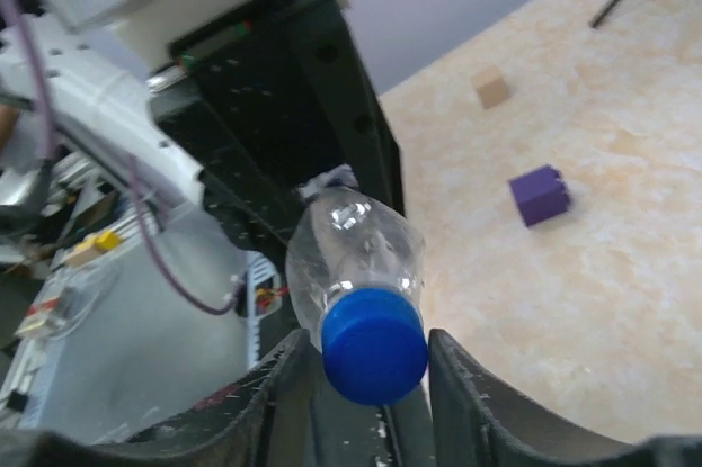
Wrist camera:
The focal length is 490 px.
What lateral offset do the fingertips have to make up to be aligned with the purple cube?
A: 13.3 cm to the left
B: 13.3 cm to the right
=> B
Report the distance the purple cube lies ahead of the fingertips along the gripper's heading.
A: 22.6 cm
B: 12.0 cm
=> A
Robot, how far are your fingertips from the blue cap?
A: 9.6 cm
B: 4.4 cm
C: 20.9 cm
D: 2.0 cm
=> D
